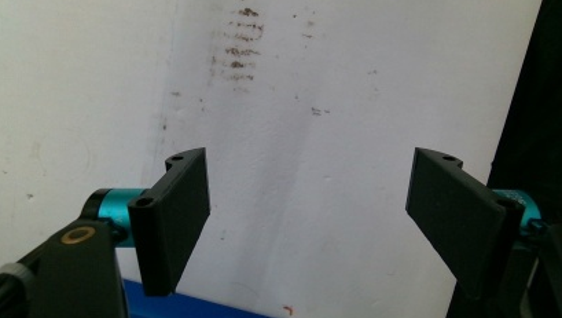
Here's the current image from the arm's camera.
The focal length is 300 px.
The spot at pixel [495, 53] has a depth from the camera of 253 mm.
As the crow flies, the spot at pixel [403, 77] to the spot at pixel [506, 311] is 249 mm.
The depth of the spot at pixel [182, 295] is 286 mm.
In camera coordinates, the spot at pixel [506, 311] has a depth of 286 mm.
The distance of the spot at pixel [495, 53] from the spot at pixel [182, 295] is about 358 mm.
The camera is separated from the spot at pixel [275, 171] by 271 mm.
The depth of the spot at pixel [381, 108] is 261 mm.
